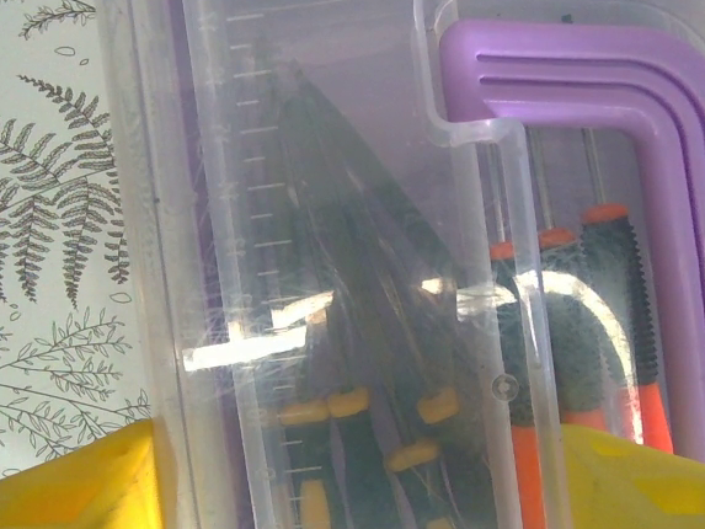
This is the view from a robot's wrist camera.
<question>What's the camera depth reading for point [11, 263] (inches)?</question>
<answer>approx. 8.2 inches</answer>
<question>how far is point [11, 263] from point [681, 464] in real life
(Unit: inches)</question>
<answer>approx. 9.6 inches</answer>
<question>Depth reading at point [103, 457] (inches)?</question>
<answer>approx. 3.1 inches</answer>
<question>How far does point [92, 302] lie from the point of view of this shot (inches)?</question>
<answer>approx. 8.2 inches</answer>
